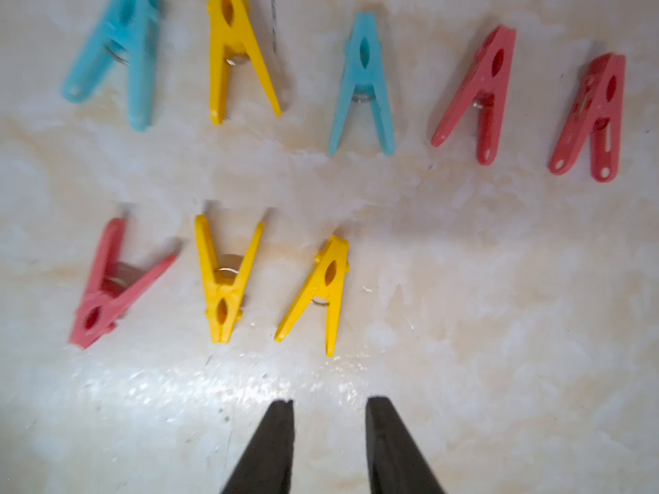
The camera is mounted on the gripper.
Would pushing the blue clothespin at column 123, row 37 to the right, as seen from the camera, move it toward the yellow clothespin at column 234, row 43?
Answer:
yes
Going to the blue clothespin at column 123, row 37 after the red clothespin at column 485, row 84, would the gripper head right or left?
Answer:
left
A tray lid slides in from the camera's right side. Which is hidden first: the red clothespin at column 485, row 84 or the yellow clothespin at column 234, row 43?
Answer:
the red clothespin
